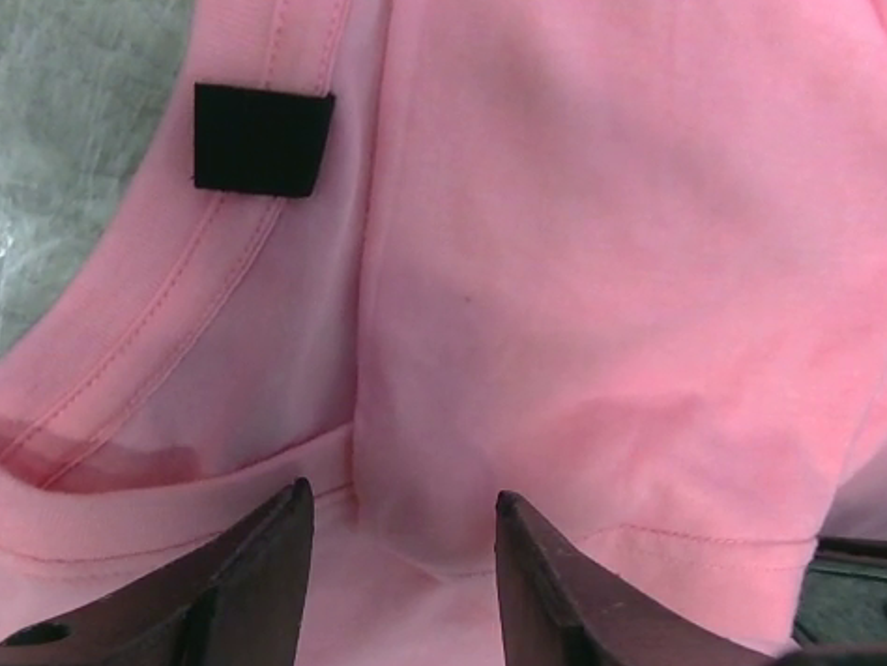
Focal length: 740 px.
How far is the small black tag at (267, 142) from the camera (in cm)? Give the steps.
Actual size ~ 2.0 cm
Opposite edges: (194, 136), (325, 147)
Size in the image = sqrt((325 - 194)**2 + (147 - 136)**2) = 131 px
Distance from the camera = focal length * actual size / size in the image = 740 * 2.0 / 131 = 11.3 cm
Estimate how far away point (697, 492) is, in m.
0.176
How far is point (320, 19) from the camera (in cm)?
11.0
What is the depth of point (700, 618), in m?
0.179
